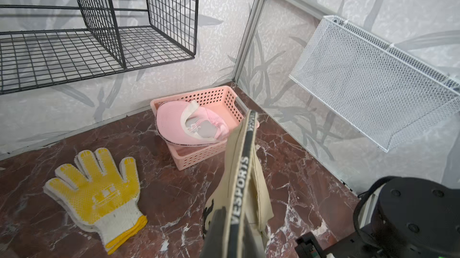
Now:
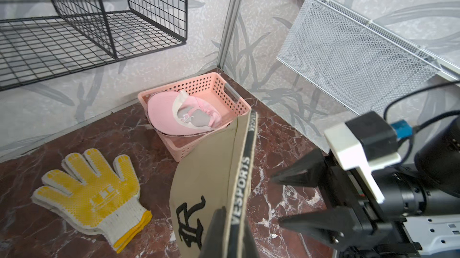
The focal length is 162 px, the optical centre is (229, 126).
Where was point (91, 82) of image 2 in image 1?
[111, 87]
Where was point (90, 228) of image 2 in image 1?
[88, 225]
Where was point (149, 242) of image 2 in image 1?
[140, 248]
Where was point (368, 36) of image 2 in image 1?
[388, 61]
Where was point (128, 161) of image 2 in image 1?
[133, 163]
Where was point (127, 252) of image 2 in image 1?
[117, 254]
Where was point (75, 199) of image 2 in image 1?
[79, 194]
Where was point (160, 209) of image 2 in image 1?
[155, 216]
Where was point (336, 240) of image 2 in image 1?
moved
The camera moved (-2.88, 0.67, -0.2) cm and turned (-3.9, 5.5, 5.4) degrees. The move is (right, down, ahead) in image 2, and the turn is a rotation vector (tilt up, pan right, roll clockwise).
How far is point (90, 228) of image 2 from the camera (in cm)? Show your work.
Same point in image 1: (88, 225)
Lens distortion: small, but non-square pixels can throw off triangulation
Depth by eye ~ 31.6 cm
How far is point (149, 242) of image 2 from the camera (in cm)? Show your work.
Same point in image 1: (140, 248)
Lens distortion: small, but non-square pixels can throw off triangulation
Depth by eye ~ 33.7 cm
